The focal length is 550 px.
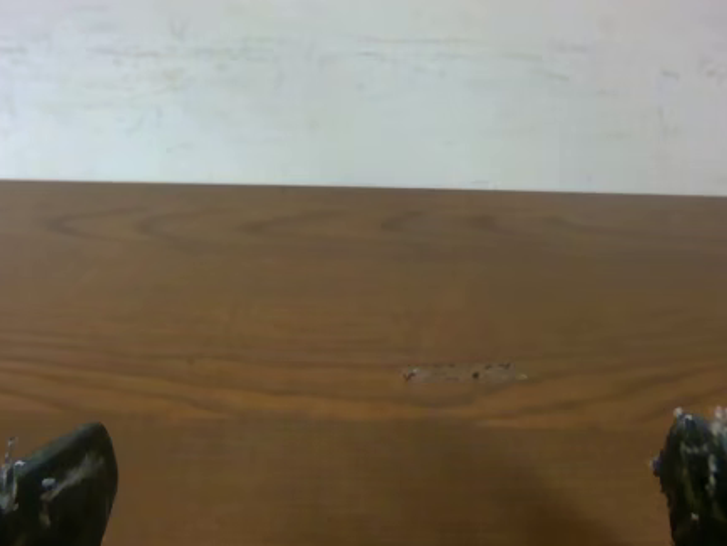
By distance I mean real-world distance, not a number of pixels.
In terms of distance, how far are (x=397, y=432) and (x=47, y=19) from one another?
53.0 centimetres

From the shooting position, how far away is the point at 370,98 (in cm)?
56.7

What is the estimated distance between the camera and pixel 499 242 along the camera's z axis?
507 mm

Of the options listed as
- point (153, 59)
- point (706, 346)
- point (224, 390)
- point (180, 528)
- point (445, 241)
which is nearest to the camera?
point (180, 528)

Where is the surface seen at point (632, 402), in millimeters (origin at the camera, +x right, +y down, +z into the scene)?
(167, 80, 332)

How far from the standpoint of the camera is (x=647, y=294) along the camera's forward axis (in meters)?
0.43

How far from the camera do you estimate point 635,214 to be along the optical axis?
560 mm

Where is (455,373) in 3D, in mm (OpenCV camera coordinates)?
(61, 66, 356)

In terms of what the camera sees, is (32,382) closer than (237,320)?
Yes

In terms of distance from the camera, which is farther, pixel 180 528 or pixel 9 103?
pixel 9 103

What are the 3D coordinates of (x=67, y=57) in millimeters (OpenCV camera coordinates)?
(-301, -219, 562)

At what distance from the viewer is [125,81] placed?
0.57 metres

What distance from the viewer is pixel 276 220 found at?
543mm

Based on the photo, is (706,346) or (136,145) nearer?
(706,346)

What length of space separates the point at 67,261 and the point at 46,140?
0.685 ft

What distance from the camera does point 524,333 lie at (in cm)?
39.2

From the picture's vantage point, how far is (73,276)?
458mm

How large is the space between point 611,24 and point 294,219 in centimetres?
36.2

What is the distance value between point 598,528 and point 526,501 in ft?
0.12

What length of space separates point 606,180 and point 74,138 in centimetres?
58.8

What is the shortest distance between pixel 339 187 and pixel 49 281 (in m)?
0.30

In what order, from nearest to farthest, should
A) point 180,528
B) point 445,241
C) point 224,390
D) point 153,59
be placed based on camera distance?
1. point 180,528
2. point 224,390
3. point 445,241
4. point 153,59

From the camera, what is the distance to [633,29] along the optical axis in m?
0.52
